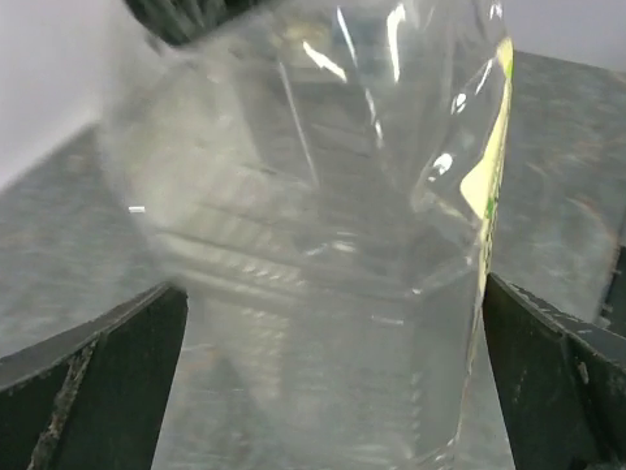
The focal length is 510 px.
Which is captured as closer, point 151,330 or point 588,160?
point 151,330

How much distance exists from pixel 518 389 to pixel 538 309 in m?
0.020

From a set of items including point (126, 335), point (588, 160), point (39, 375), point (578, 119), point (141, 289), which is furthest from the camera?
point (578, 119)

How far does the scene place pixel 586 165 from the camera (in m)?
0.583

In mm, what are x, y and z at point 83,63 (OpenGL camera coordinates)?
(-332, 250, -748)

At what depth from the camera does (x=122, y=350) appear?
108 millimetres

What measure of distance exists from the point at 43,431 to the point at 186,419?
39.6 centimetres

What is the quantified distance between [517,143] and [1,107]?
66.3cm

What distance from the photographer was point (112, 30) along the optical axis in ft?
2.523

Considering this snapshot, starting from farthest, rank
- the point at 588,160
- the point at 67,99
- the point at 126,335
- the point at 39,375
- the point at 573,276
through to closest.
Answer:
the point at 67,99, the point at 588,160, the point at 573,276, the point at 126,335, the point at 39,375

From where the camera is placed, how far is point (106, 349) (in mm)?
101

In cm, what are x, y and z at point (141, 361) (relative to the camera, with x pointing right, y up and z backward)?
(-3.9, -2.9, -11.8)

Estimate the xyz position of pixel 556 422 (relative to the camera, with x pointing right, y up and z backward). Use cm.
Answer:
(4.8, -3.7, -9.8)

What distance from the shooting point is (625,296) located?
46.6cm

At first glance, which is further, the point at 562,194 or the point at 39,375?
the point at 562,194

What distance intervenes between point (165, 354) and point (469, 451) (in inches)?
13.41

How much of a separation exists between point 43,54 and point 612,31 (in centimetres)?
79.3

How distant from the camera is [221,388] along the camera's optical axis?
463 mm

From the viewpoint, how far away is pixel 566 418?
9.4 cm

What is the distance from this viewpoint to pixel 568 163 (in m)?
0.590

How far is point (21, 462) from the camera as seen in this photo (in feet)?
0.247

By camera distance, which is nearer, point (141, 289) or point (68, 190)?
point (141, 289)

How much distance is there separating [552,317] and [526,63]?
2.382 feet
